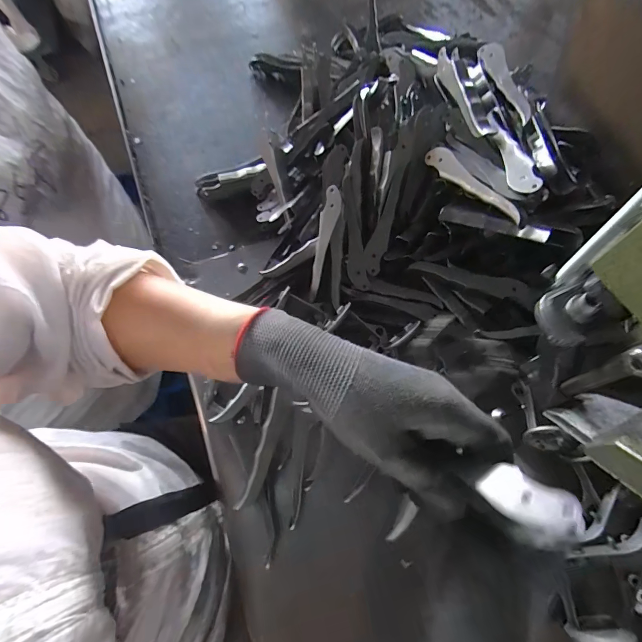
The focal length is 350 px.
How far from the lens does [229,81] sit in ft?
2.117

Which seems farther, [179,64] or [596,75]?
[179,64]

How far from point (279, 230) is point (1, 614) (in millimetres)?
383

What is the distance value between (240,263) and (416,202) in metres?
0.221

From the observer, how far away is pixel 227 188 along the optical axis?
1.546 feet

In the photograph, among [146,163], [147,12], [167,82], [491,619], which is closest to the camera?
[491,619]

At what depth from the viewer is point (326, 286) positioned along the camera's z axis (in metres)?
0.386

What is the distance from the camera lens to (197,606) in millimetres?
282

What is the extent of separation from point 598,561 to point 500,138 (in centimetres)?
37.3

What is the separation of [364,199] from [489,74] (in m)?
0.192

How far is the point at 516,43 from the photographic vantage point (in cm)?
58.2

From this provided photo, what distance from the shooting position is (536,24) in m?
0.627

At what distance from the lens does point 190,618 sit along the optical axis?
270mm

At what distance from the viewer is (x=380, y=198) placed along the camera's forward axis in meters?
0.386

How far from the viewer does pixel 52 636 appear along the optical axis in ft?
0.485

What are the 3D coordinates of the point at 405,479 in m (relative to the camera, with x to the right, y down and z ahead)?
(0.045, 0.085, 0.187)

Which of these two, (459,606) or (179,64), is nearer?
(459,606)

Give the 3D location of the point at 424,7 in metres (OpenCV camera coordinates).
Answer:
(0.188, -0.573, 0.634)

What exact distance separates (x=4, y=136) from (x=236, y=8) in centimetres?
49.3

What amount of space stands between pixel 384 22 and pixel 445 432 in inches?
27.66

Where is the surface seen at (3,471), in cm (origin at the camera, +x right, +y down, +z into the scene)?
(-16.0, 7.6, 17.5)

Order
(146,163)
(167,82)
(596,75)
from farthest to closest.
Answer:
1. (167,82)
2. (146,163)
3. (596,75)

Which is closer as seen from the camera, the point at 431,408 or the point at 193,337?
the point at 431,408
